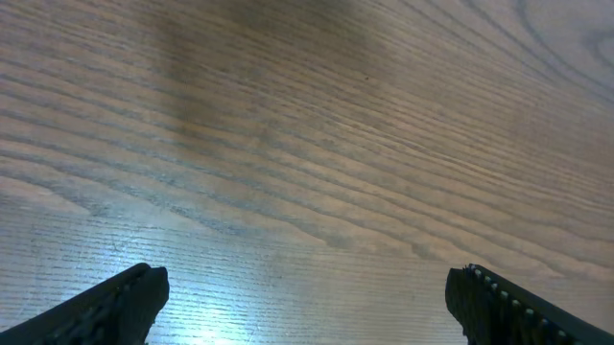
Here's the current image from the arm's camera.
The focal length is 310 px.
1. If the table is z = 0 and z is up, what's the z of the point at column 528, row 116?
0.0 cm.
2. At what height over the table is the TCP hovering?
13.3 cm.
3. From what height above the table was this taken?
22.0 cm.
